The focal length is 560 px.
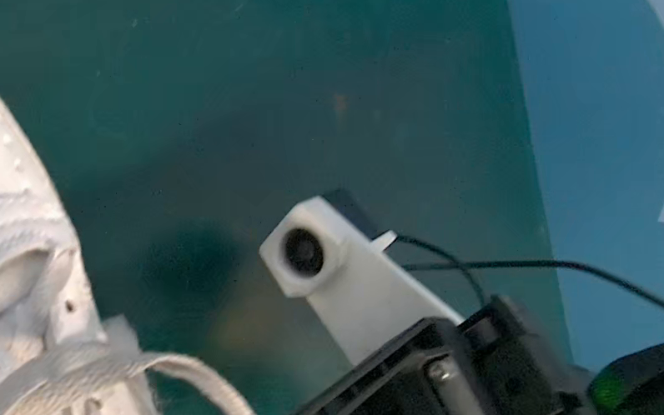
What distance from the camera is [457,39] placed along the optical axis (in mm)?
510

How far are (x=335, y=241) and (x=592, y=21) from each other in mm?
459

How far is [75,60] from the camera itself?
229 millimetres

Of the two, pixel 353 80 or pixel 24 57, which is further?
pixel 353 80

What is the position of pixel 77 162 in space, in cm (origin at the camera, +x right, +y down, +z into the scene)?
(-10.7, -1.8, 22.2)

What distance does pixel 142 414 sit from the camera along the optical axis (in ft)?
0.435

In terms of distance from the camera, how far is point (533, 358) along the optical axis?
0.675 ft

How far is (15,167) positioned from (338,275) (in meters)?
0.141

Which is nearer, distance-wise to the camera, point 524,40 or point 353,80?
point 353,80

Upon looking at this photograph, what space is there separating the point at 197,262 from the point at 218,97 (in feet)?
0.267

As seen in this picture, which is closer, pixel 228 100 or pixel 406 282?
pixel 406 282

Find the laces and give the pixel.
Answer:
[10, 387]

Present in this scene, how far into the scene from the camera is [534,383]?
0.203m

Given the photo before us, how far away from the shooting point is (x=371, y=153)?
0.397 m

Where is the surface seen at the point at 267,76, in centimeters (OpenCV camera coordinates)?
(-3.9, -6.6, 32.4)

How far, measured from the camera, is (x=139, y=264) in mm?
239

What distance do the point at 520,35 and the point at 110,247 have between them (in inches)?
20.11

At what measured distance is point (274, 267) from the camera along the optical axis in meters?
0.253
